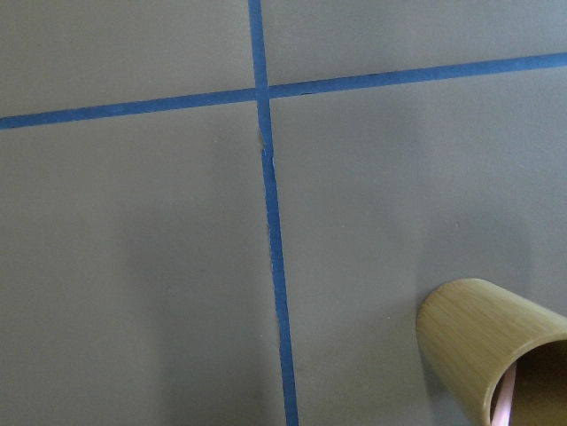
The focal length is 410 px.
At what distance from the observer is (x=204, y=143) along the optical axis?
0.332 m

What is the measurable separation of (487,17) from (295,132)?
0.173 meters

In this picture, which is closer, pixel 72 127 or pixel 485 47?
pixel 485 47

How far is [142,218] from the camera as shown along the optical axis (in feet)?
1.103

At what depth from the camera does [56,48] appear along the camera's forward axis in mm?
338

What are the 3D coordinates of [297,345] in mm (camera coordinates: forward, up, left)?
(331, -108, -10)

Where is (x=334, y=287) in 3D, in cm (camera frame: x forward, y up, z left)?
(32.8, -6.0, -4.0)

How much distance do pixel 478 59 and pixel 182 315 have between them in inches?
12.21

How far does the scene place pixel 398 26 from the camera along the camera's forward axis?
0.320 metres

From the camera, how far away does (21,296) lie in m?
0.344

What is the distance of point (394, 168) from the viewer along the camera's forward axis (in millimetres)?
323

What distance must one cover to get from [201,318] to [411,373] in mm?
174

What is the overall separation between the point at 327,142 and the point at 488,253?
0.153m

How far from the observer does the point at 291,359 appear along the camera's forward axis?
33.1 cm

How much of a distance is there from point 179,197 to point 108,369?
6.13 inches

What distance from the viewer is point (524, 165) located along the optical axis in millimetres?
317

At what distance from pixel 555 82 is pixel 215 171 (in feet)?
0.895

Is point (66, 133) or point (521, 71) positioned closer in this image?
point (521, 71)

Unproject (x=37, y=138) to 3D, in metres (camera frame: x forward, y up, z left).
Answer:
(0.340, 0.061, 0.205)

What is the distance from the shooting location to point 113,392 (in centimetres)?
34.1
